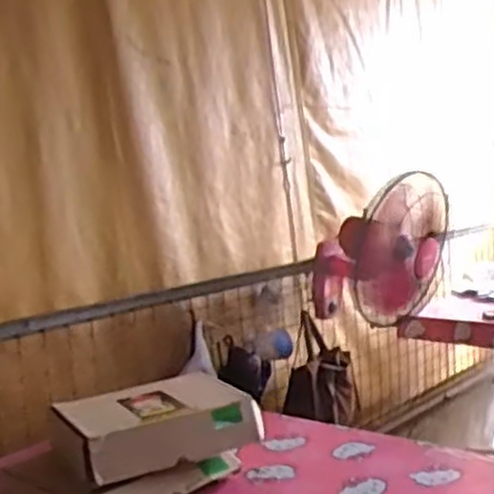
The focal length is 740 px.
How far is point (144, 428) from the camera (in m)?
1.19
